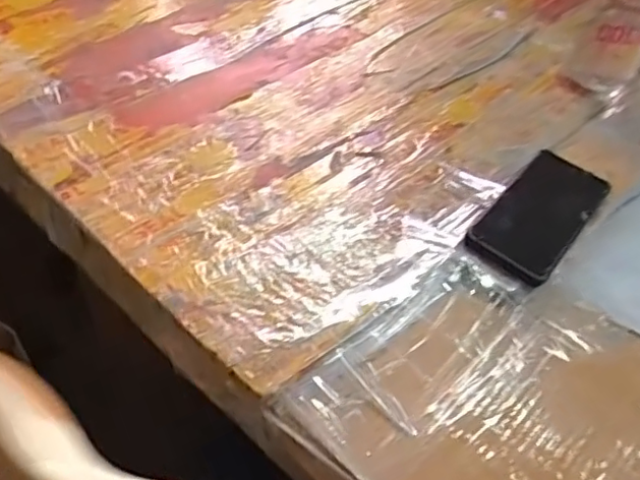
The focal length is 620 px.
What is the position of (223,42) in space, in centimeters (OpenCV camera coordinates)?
(-12.0, -24.4, 76.1)

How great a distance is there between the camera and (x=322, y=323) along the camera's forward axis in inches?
19.07

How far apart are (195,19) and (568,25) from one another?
0.52 metres

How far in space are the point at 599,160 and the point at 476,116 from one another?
0.15m

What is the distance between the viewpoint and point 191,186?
58.1 centimetres

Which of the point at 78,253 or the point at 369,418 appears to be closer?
the point at 369,418

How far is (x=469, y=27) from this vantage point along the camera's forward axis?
0.86m

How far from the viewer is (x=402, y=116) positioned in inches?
27.61

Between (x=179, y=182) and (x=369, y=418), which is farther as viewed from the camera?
(x=179, y=182)

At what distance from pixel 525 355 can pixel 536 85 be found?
40.4 cm

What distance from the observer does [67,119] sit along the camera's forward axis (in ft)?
2.09

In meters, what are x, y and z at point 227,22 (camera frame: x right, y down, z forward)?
(-0.121, -0.284, 0.804)

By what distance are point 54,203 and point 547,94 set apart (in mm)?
583

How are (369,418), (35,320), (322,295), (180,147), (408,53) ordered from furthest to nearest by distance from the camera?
(35,320) > (408,53) > (180,147) > (322,295) > (369,418)

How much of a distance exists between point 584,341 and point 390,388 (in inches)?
6.83

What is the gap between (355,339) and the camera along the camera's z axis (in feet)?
1.58

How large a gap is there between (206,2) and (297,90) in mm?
238

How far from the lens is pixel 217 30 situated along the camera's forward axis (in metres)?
0.79

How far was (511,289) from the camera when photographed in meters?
0.53

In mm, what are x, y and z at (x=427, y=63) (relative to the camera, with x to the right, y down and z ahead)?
(137, -224, 787)

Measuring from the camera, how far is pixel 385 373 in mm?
469

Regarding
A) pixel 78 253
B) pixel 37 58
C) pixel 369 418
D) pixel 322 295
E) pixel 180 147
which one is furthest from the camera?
pixel 37 58

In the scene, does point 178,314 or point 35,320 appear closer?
point 178,314
